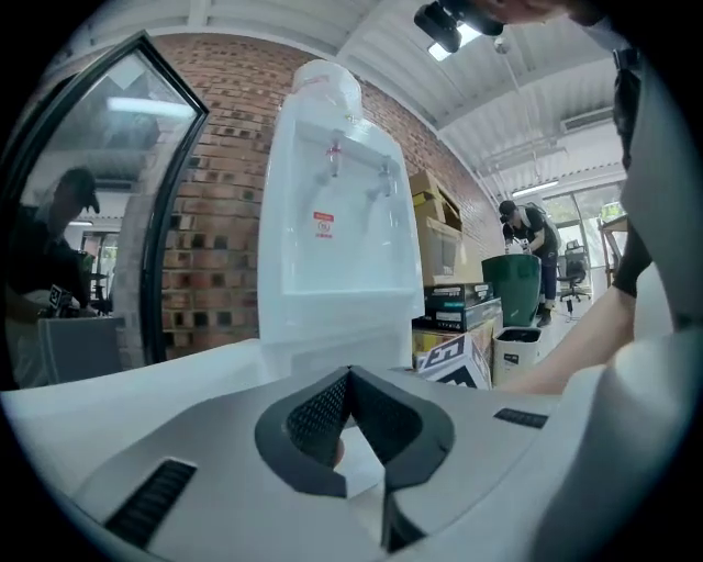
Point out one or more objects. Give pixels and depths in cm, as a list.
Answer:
- brick wall (214, 218): 43.3 cm

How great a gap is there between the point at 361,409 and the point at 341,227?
0.250 metres

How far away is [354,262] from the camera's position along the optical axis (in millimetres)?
277

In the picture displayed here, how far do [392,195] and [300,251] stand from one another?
24.2 cm

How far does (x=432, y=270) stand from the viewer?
1.595 feet

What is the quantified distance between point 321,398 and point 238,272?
531 mm

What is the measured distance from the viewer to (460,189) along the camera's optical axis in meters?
1.727

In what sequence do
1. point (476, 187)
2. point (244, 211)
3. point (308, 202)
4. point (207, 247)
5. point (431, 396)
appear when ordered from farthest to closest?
point (476, 187) > point (244, 211) > point (207, 247) > point (308, 202) > point (431, 396)

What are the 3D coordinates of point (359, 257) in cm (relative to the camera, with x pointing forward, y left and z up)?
(28.4, -1.4, 3.6)

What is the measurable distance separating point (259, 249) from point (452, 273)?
0.603 metres

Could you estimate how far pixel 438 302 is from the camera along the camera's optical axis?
0.523 metres

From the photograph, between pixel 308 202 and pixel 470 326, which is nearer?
pixel 308 202

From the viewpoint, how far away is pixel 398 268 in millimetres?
325

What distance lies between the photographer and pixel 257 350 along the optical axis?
0.165 m

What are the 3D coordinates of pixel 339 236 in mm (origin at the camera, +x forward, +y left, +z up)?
(268, 19, 69)

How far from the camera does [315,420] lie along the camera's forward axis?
0.212 feet

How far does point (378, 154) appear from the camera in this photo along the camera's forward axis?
12.08 inches

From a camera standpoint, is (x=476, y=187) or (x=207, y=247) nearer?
(x=207, y=247)
